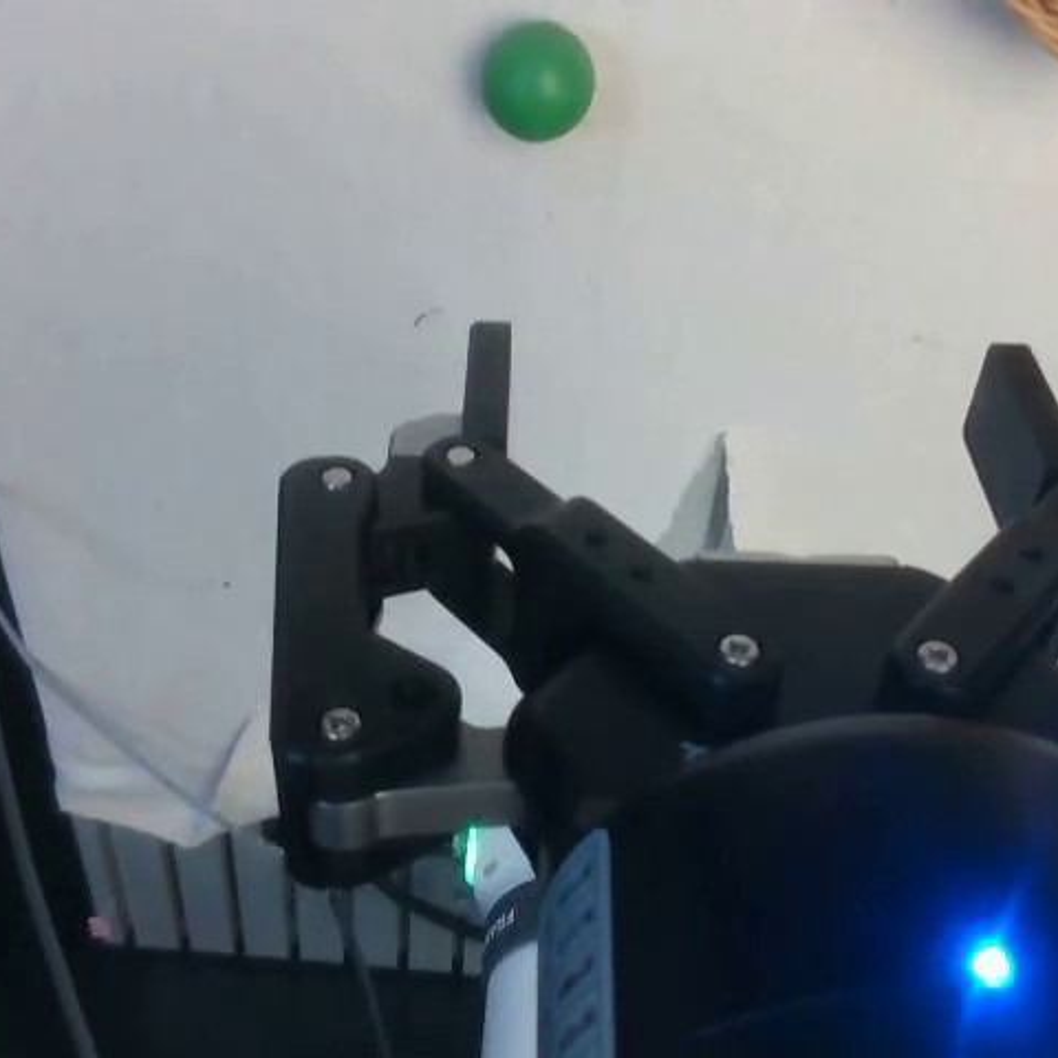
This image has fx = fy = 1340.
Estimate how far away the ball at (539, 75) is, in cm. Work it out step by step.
Actual size ≈ 4.3 cm
Edge pixels: (494, 121), (578, 37)
Apparent size = √((578 - 494)² + (121 - 37)²) = 119 px
Depth = focal length · actual size / apparent size = 1340 · 4.3 / 119 = 48.4 cm
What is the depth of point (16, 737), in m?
0.82
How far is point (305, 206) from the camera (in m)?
0.58
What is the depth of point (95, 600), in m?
0.75
